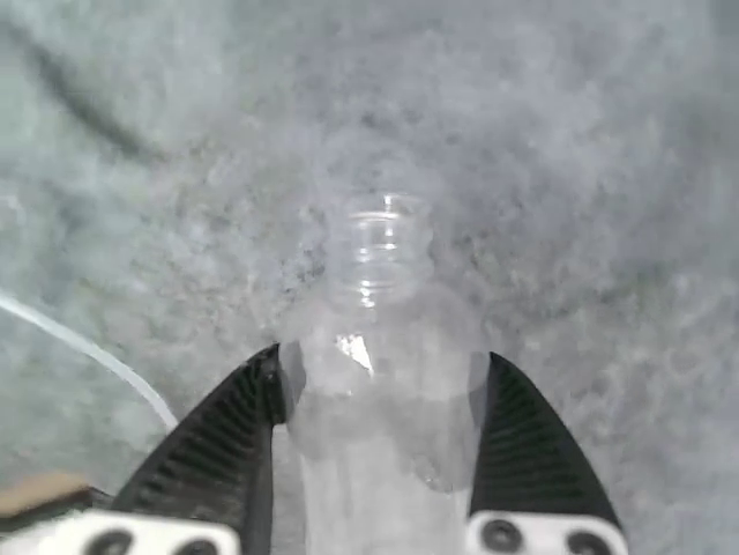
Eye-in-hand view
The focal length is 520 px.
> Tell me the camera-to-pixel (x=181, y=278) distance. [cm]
Looks like 14.3 cm.
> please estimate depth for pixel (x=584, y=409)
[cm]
Approximately 16.0 cm.
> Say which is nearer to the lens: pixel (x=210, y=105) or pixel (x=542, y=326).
Pixel (x=210, y=105) is closest.
